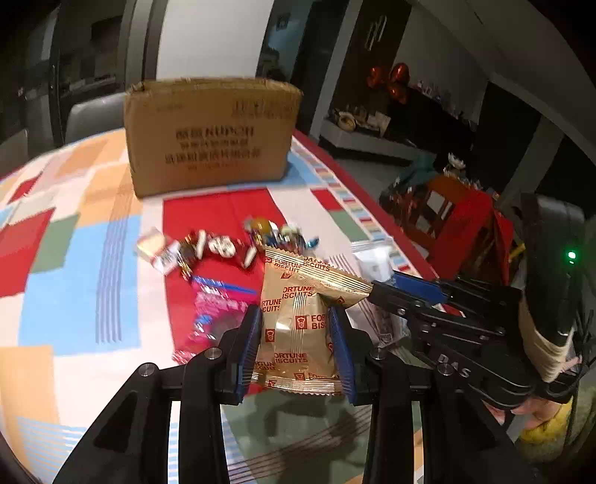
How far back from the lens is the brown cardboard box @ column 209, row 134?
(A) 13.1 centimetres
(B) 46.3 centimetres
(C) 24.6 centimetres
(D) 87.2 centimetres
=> C
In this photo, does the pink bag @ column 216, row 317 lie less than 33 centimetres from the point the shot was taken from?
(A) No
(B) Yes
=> B
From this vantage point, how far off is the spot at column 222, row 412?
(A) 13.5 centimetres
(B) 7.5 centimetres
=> A
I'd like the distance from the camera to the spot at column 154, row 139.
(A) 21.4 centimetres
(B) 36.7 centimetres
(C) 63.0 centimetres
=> A
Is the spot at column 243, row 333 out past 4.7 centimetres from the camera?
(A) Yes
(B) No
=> A
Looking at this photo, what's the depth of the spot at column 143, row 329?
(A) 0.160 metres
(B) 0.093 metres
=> A
